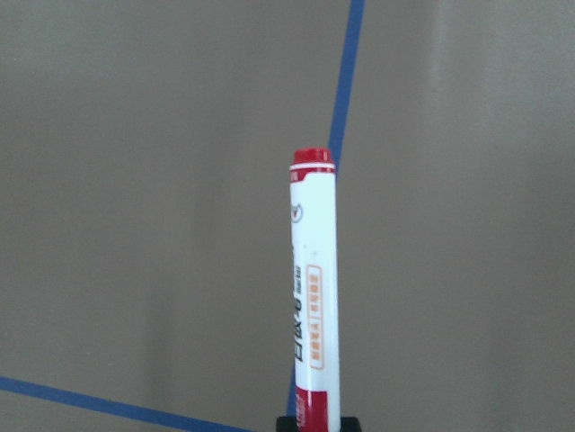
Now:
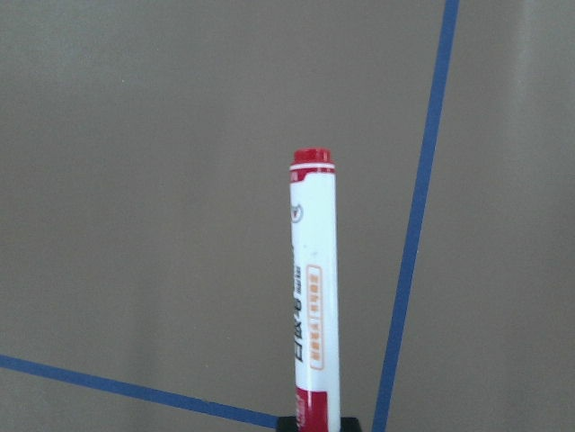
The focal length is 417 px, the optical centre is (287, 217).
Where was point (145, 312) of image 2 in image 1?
[107, 312]
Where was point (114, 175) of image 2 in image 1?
[74, 172]
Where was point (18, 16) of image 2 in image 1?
out of view
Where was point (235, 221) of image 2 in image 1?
[198, 219]
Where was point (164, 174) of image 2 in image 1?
[125, 171]
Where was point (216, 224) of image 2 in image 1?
[178, 222]
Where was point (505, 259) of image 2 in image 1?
[469, 255]
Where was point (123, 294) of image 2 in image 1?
[85, 294]
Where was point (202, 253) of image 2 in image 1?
[164, 251]
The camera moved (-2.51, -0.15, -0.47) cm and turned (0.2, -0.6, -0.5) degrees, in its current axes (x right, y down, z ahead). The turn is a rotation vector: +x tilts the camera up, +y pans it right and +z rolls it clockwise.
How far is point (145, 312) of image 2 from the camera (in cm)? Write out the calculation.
In image 1: (107, 312)
Lens distortion: small
Corrected for the turn = (107, 312) rotated by (-0.2, 0.6, 0.5) degrees = (111, 312)
Parallax in x = 111 − 145 = -34 px
Pixels from centre = 111 − 287 = -176 px
Depth = (focal length × move right − pixels from centre × move ahead) ÷ parallax = (417 × (-2.51) − (-176) × (-0.47)) ÷ (-34) = (-1046.67 − 82.72) ÷ (-34) = -1129.39 ÷ (-34) = 33.2 cm
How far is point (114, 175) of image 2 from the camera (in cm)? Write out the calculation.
In image 1: (74, 172)
Lens distortion: small
Corrected for the turn = (74, 172) rotated by (-0.2, 0.6, 0.5) degrees = (80, 172)
Parallax in x = 80 − 114 = -34 px
Pixels from centre = 80 − 287 = -207 px
Depth = (focal length × move right − pixels from centre × move ahead) ÷ parallax = (417 × (-2.51) − (-207) × (-0.47)) ÷ (-34) = (-1046.67 − 97.29) ÷ (-34) = -1143.96 ÷ (-34) = 33.6 cm
